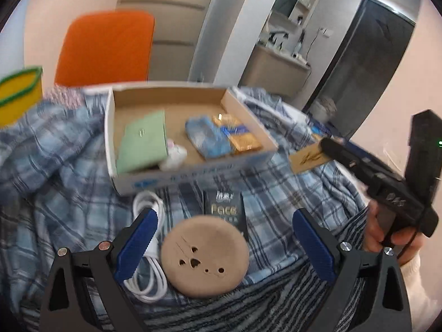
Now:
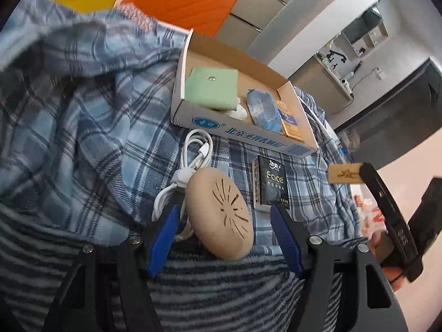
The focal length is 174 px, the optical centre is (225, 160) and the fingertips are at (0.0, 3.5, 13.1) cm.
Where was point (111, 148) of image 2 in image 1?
[75, 243]
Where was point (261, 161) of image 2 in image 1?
[207, 199]
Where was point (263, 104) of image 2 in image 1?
[203, 131]
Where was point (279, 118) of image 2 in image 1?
[225, 136]
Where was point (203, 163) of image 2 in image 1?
[158, 223]
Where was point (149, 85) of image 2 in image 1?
[91, 164]
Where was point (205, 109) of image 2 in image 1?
[140, 173]
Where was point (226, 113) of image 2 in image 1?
[161, 166]
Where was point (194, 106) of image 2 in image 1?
[128, 175]
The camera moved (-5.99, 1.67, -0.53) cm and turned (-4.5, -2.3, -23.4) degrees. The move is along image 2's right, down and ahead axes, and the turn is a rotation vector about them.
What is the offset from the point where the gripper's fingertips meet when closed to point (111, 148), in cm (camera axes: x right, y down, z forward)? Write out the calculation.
Same point in image 1: (75, 243)
Lens distortion: too large to triangulate
Depth by eye ≈ 11.1 cm
Right of the camera ≈ -8.6 cm
Down from the camera ≈ -0.9 cm
Offset = (right, down, depth) - fingertips = (-8.6, -0.9, 11.1) - (0.0, 3.5, 13.1) = (-8.6, -4.4, -2.0) cm
Between the fingers? no
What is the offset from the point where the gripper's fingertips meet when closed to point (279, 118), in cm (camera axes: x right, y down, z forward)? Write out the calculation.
Same point in image 1: (225, 136)
Lens distortion: too large to triangulate
Depth by eye ≈ 25.4 cm
Right of the camera ≈ 8.4 cm
Down from the camera ≈ -6.5 cm
Offset = (right, down, depth) - fingertips = (8.4, -6.5, 25.4) - (0.0, 3.5, 13.1) = (8.4, -10.0, 12.3) cm
Between the fingers? no
